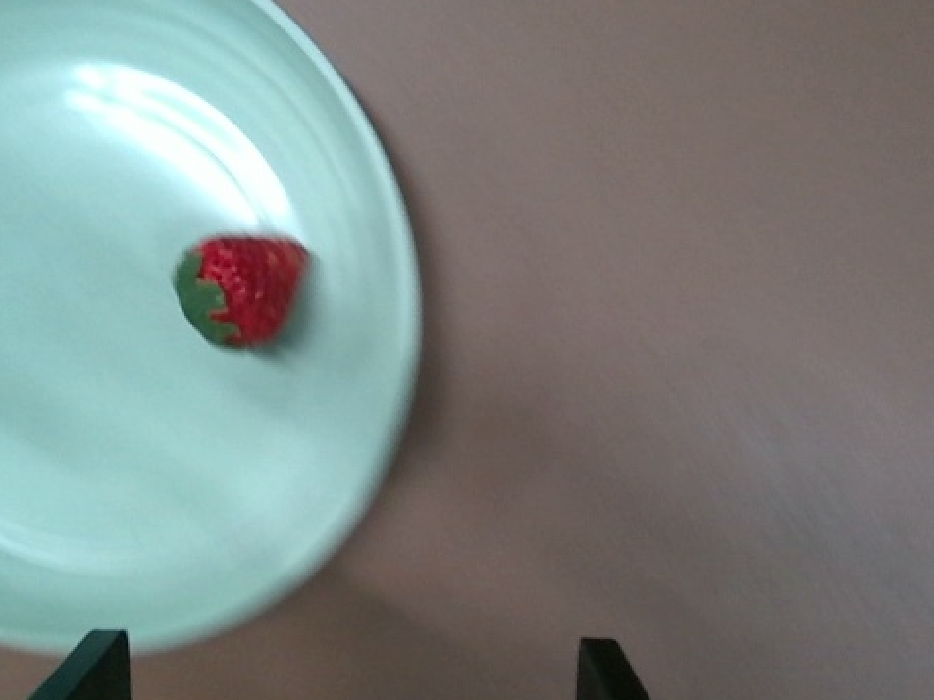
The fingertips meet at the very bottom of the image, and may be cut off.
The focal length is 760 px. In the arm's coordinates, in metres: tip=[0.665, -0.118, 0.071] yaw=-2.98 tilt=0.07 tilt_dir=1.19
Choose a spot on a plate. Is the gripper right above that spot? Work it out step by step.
Plate: pixel (2, 559)
Going straight down, the gripper lands at: (378, 556)
Gap right in the picture ≈ -0.114 m
Gap up in the picture ≈ 0.003 m
Picture right, in the arm's axes = (cos(yaw), sin(yaw)) = (cos(-2.98), sin(-2.98)) = (-0.987, -0.161)
Picture up, in the arm's axes = (-sin(yaw), cos(yaw)) = (0.161, -0.987)
Move = gap right × picture right + gap up × picture up = -0.114 × (-0.987, -0.161) + 0.003 × (0.161, -0.987) = (0.113, 0.015) m
Goal = tip + move = (0.665, -0.118) + (0.113, 0.015) = (0.778, -0.103) m
Distance to move = √(0.113² + 0.015²) = 0.114 m
Lined up (within 0.02 m)? 0.114 ≥ 0.02, so no
